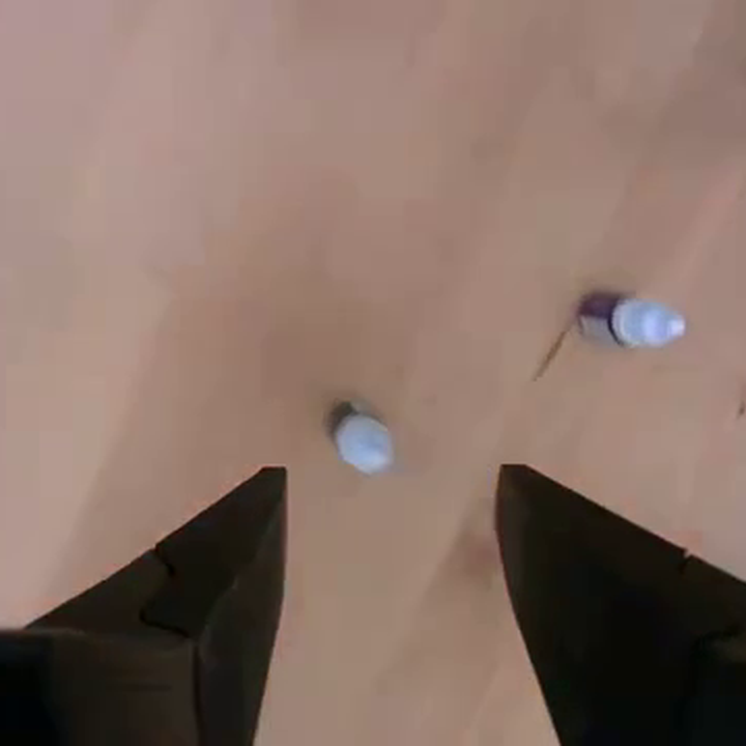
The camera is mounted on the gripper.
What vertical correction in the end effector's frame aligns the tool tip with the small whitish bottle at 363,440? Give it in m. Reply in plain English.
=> The gripper's vertical error to the small whitish bottle at 363,440, expressed in its own frame, is 0.047 m down.
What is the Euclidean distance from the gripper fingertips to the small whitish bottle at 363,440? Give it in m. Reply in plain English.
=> Around 0.131 m to the small whitish bottle at 363,440.
